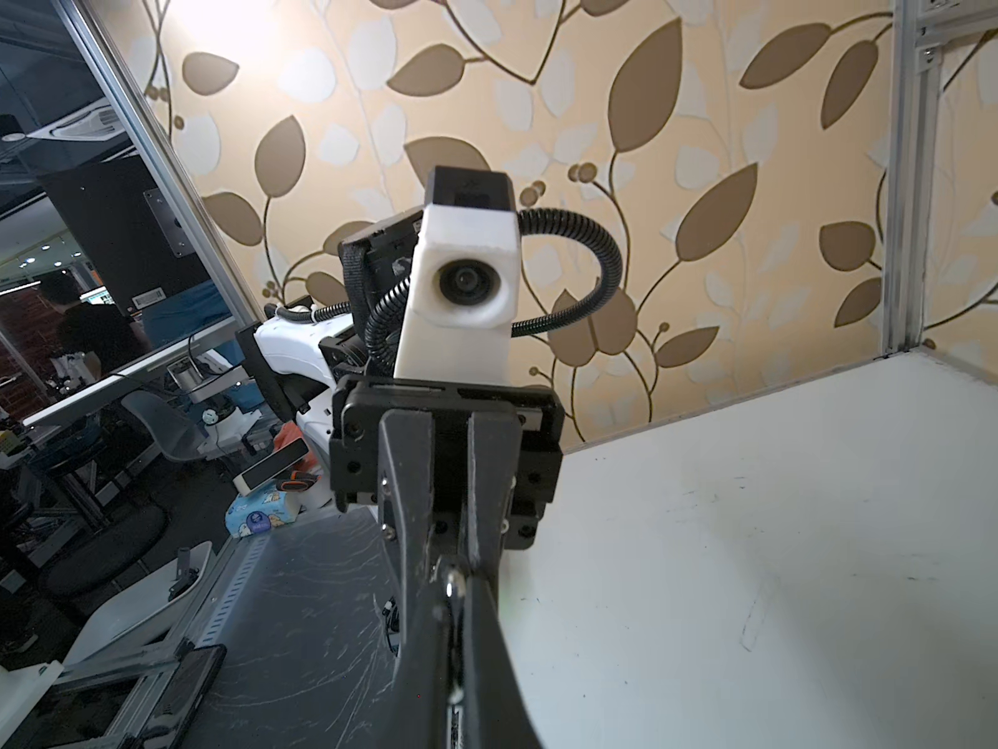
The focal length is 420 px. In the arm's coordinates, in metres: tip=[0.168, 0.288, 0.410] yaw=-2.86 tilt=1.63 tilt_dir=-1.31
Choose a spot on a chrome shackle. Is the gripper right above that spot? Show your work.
Chrome shackle: pixel (450, 591)
Where the gripper would land: below the image
Offset right in the image ≈ 0.001 m
Offset up in the image ≈ -0.001 m
Image right, in the arm's axes = (cos(yaw), sin(yaw)) = (cos(-2.86), sin(-2.86)) = (-0.961, -0.278)
Image up, in the arm's axes = (-sin(yaw), cos(yaw)) = (0.278, -0.961)
Move = offset right × image right + offset up × image up = 0.001 × (-0.961, -0.278) + (-0.001) × (0.278, -0.961) = (-0.001, 0.001) m
Goal = tip + move = (0.168, 0.288) + (-0.001, 0.001) = (0.167, 0.289) m
Length of the move = √((-0.001)² + 0.001²) = 0.001 m
Lined up (within 0.02 m)? 0.001 < 0.02, so yes
